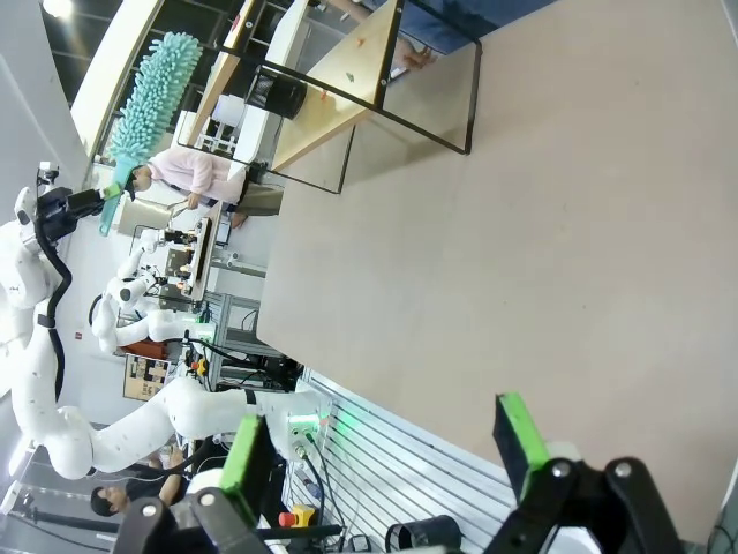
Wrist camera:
Operator: Estimate how far from the lens the spot at pixel (694, 232) is. Measure in m.
Robot: roughly 0.273 meters
Operator: Could you check which is nearer to the camera, the spot at pixel (349, 69) or the spot at pixel (655, 171)?
Robot: the spot at pixel (655, 171)
Operator: From where this photo was taken, how far away is the spot at pixel (632, 429), in m?
Robot: roughly 0.293 meters
